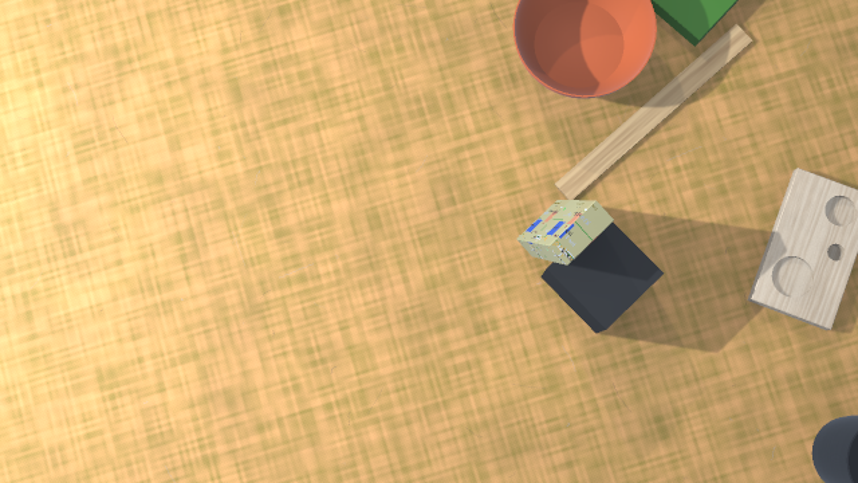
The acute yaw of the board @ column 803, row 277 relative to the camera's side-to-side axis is 68°.
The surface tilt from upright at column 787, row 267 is 89°.
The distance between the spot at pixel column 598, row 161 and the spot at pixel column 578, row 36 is 3.7 inches.
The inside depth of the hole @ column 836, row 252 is 0.3 inches.
